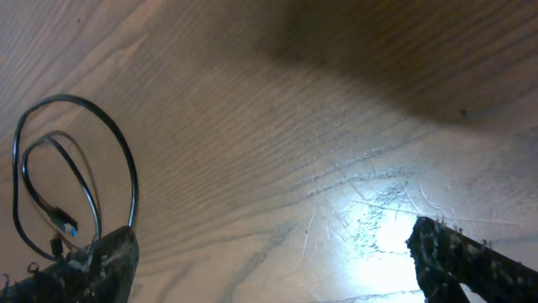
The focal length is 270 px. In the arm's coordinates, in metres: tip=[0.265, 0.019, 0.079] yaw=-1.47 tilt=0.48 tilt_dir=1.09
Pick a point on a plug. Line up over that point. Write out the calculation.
Plug: pixel (60, 218)
Where the gripper would land: (322, 182)
Offset right in the image ≈ -0.301 m
Offset up in the image ≈ -0.082 m
Image right, in the arm's axes = (cos(yaw), sin(yaw)) = (cos(-1.47), sin(-1.47)) = (0.101, -0.995)
Image up, in the arm's axes = (-sin(yaw), cos(yaw)) = (0.995, 0.101)
Move = offset right * image right + offset up * image up = -0.301 * (0.101, -0.995) + (-0.082) * (0.995, 0.101) = (-0.112, 0.291) m
Target = tip + move = (0.265, 0.019) + (-0.112, 0.291) = (0.153, 0.310) m
Length of the move = sqrt((-0.112)^2 + 0.291^2) = 0.312 m
Lined up before the move (within 0.02 m)? 0.312 >= 0.02, so no
